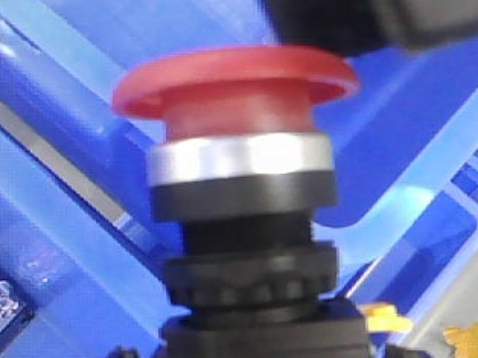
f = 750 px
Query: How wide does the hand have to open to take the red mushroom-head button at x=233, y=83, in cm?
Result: Around 1.2 centimetres.
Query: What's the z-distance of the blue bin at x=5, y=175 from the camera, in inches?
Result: Around 10.3 inches.
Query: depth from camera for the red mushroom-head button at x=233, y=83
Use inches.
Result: Around 4.0 inches.
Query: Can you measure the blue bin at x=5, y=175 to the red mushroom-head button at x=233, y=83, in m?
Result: Around 0.180 metres.
